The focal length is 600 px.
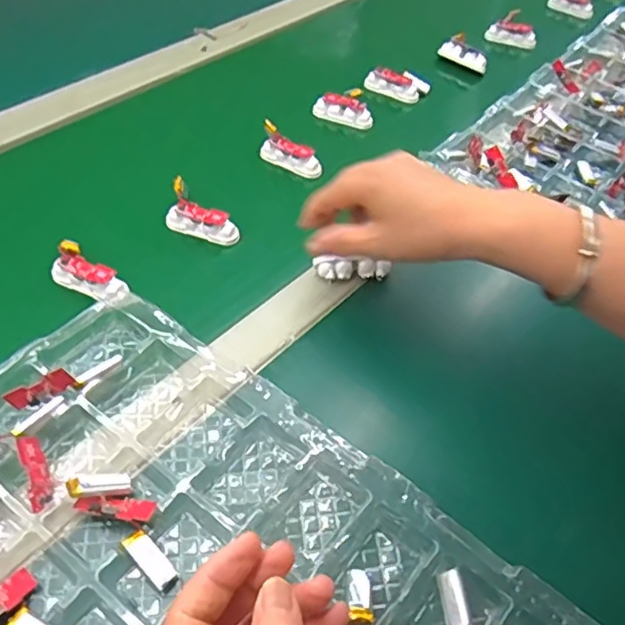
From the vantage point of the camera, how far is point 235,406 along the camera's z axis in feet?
1.260

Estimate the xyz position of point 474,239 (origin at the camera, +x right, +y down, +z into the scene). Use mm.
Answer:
(97, -43, 361)

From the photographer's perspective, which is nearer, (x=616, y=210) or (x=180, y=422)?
(x=180, y=422)

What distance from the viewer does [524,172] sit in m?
0.569

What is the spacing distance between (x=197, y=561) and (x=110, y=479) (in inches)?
2.68

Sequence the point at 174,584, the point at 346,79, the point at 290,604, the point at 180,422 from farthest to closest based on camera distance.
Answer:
1. the point at 346,79
2. the point at 180,422
3. the point at 174,584
4. the point at 290,604

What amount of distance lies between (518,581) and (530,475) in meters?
0.162

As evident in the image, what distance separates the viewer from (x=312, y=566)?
0.328 meters

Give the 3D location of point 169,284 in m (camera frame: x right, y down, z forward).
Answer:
(-0.248, -0.048, 1.046)

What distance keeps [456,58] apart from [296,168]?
0.927 ft

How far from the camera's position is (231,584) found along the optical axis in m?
0.235

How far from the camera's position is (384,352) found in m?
0.490

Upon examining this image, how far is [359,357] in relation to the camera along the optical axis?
1.627 feet

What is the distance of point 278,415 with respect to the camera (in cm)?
36.7

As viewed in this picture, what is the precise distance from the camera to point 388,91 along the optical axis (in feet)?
2.180

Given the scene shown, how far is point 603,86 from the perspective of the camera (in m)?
0.678

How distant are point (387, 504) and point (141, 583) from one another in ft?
0.460

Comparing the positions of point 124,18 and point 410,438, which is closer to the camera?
point 410,438

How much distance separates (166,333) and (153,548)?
14.0 centimetres

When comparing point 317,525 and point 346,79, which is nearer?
point 317,525

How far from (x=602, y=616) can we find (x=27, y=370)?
43.2cm

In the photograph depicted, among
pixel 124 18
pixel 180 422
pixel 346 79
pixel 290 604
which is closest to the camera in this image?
pixel 290 604

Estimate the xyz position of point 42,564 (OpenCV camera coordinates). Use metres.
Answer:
(-0.145, 0.135, 0.317)
